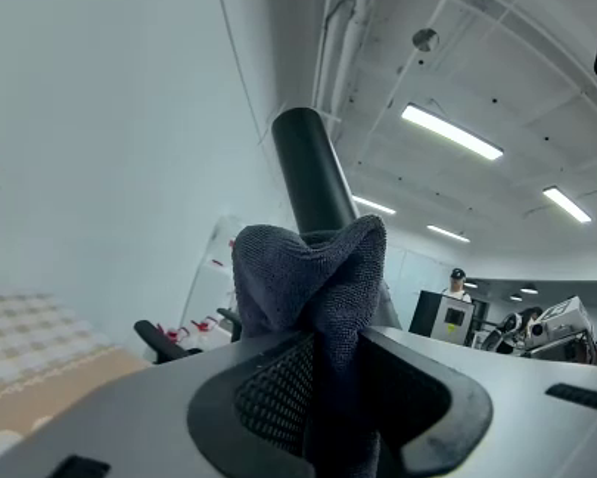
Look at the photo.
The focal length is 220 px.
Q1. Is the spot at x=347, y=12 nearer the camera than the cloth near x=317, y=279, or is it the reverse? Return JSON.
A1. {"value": "cloth near x=317, y=279"}

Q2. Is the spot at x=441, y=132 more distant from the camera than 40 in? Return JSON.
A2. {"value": true}

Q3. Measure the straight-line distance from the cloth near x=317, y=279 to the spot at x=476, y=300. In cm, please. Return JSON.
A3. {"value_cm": 782.4}

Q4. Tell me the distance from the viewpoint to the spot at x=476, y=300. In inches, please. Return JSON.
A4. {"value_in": 214.6}

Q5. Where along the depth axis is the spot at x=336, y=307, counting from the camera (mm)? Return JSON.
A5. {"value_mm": 95}

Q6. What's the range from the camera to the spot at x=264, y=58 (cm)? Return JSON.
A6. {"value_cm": 143.4}

